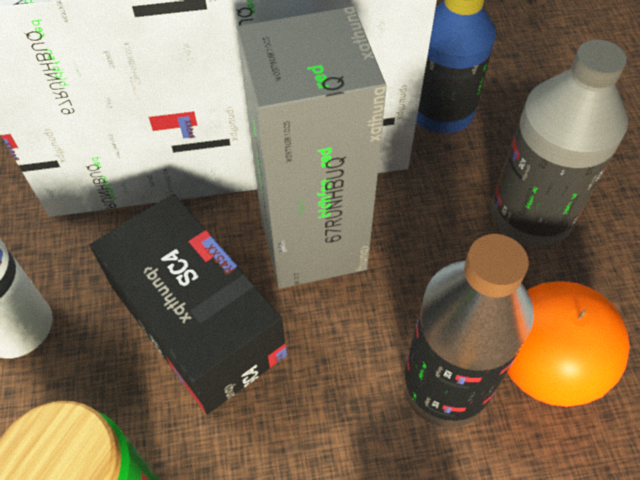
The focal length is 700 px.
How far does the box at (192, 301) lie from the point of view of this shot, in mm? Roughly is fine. 465 millimetres
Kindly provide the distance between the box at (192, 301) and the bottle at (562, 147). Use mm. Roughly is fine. 267 millimetres
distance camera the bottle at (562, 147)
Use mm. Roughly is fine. 464 millimetres
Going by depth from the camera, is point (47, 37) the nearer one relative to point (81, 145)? Yes
